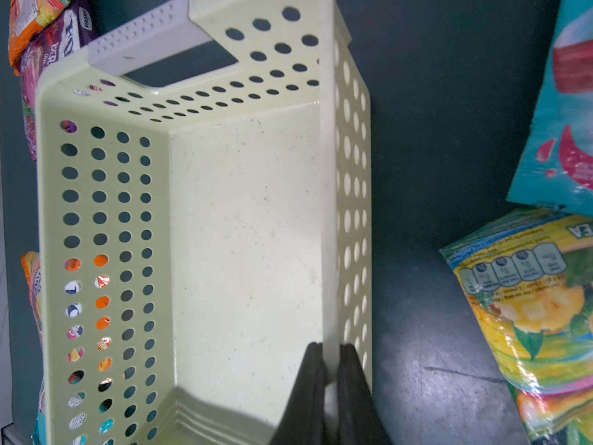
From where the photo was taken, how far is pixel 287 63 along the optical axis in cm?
13.2

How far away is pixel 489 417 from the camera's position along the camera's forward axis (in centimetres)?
12.7

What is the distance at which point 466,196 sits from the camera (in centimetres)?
12.7

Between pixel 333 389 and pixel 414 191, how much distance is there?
4.22 inches

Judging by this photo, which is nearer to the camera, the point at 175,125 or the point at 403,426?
the point at 403,426

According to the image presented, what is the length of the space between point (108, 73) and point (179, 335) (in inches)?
7.88

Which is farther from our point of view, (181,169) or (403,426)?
(181,169)

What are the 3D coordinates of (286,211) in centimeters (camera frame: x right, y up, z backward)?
(-0.6, 0.7, -18.1)

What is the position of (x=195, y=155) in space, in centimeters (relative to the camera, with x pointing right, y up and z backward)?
(-8.3, 5.3, -22.1)

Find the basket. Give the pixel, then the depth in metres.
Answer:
[327,184], 0.083 metres

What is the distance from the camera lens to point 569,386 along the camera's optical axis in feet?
0.32

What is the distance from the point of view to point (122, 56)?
13.6 cm

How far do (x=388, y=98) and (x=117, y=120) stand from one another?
0.650 ft

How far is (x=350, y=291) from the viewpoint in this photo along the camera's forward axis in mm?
108

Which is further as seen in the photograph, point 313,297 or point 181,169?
point 181,169

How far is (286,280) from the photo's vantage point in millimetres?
185

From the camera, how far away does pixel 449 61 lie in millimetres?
127

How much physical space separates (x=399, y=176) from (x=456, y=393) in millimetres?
121
